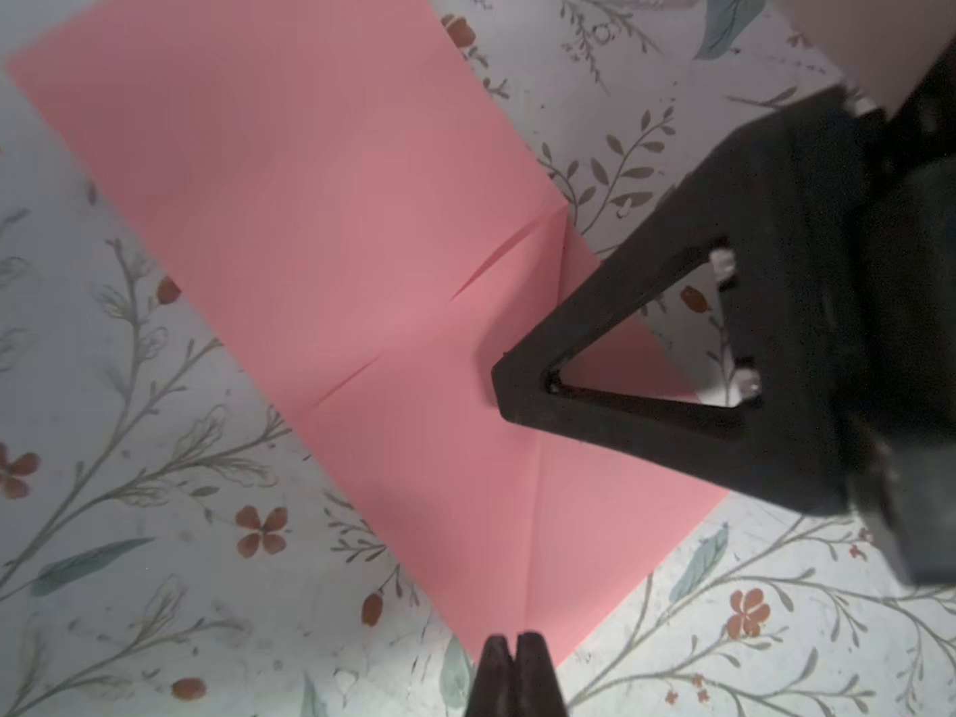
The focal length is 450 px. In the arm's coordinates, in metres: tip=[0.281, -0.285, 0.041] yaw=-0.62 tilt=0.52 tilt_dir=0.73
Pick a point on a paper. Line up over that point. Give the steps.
Paper: pixel (307, 156)
Where the gripper would land: (497, 594)
Gap right in the image ≈ -0.054 m
Gap up in the image ≈ 0.116 m
Image right, in the arm's axes = (cos(yaw), sin(yaw)) = (cos(-0.62), sin(-0.62)) = (0.814, -0.581)
Image up, in the arm's axes = (-sin(yaw), cos(yaw)) = (0.581, 0.814)
Move = gap right · image right + gap up · image up = -0.054 · (0.814, -0.581) + 0.116 · (0.581, 0.814) = (0.023, 0.126) m
Target = tip + move = (0.281, -0.285) + (0.023, 0.126) = (0.304, -0.159) m
Length of the move = √(0.023² + 0.126²) = 0.128 m
Lined up to begin with (within 0.02 m)? 0.128 ≥ 0.02, so no
